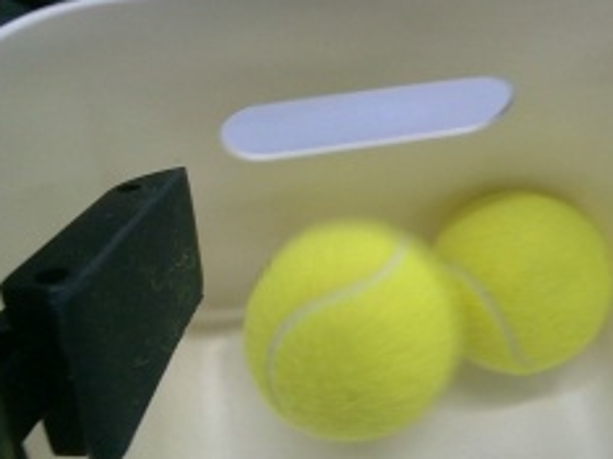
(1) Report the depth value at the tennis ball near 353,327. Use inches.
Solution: 6.6 in
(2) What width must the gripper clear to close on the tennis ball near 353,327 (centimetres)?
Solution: 7.0 cm
